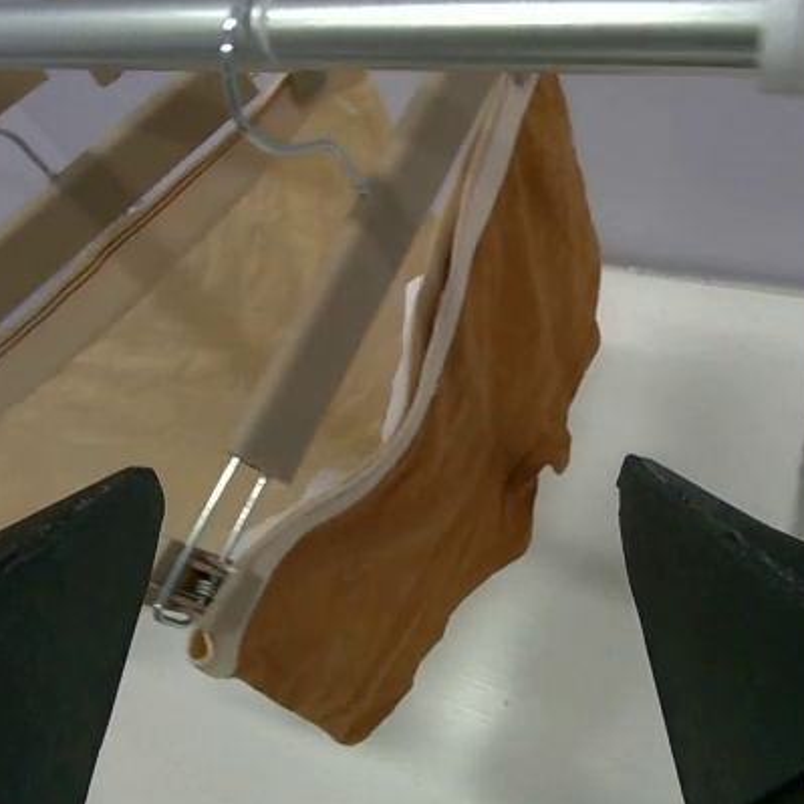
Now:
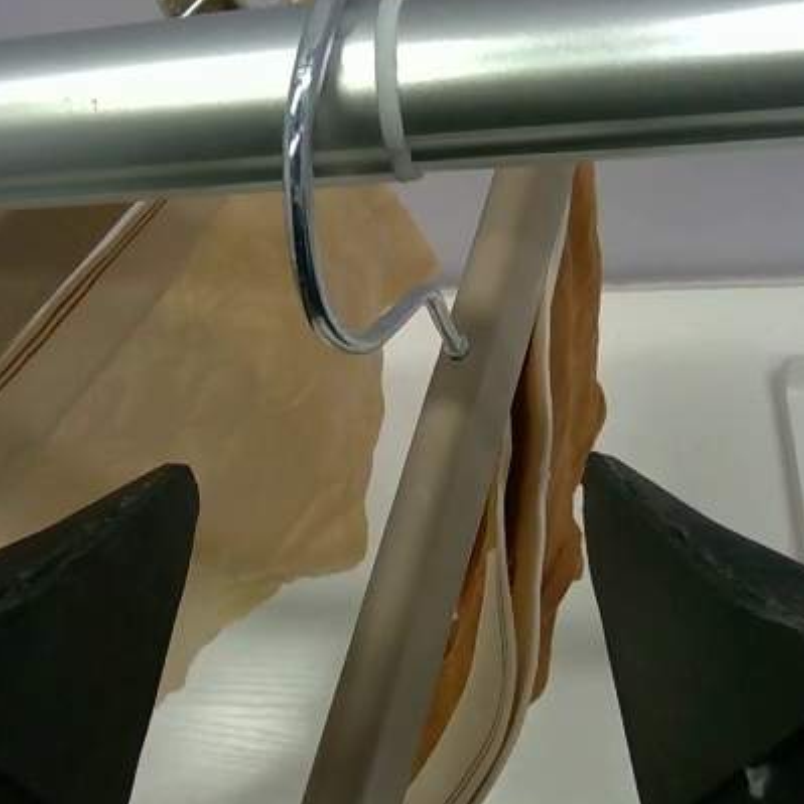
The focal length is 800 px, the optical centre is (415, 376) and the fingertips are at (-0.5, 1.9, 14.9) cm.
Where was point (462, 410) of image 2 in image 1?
[364, 227]
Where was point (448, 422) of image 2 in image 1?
[350, 233]
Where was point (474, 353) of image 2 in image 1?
[374, 197]
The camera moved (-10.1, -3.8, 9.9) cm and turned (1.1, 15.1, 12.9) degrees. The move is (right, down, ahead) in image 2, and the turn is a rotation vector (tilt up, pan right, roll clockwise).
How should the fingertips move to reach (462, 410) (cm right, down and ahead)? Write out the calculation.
Same point in image 1: (364, 227)
Lens distortion: small
With the camera's turn undone = (364, 227) rotated by (-1.1, -15.1, -12.9) degrees = (113, 275)
Disparity in x = 113 - 462 = -349 px
Pixels from centre = 113 - 415 = -302 px
Depth = (focal length * move right - pixels from centre * move ahead) / disparity = (800 * (-10.1) - (-302) * 9.9) / (-349) = (-8080 - (-2989.8)) / (-349) = -5090.2 / (-349) = 14.6 cm
Right of the camera = (x - centre x) * depth / focal length = (462 - 415) * 14.6 / 800 = 0.9 cm
Down from the camera = (y - centre y) * depth / focal length = (410 - 376) * 14.6 / 800 = 0.6 cm
From the fingertips = (right, down, depth) - fingertips = (0.9, 0.6, 14.6) - (-0.5, 1.9, 14.9) = (1.4, -1.3, -0.3) cm
Is that point where the fingertips would close? maybe
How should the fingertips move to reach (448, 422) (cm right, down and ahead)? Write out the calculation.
Same point in image 1: (350, 233)
Lens distortion: small
With the camera's turn undone = (350, 233) rotated by (-1.1, -15.1, -12.9) degrees = (99, 284)
Disparity in x = 99 - 448 = -349 px
Pixels from centre = 99 - 415 = -316 px
Depth = (focal length * move right - pixels from centre * move ahead) / disparity = (800 * (-10.1) - (-316) * 9.9) / (-349) = (-8080 - (-3128.4)) / (-349) = -4951.6 / (-349) = 14.2 cm
Right of the camera = (x - centre x) * depth / focal length = (448 - 415) * 14.2 / 800 = 0.6 cm
Down from the camera = (y - centre y) * depth / focal length = (422 - 376) * 14.2 / 800 = 0.8 cm
From the fingertips = (right, down, depth) - fingertips = (0.6, 0.8, 14.2) - (-0.5, 1.9, 14.9) = (1.1, -1.1, -0.7) cm
Is that point where the fingertips would close? maybe
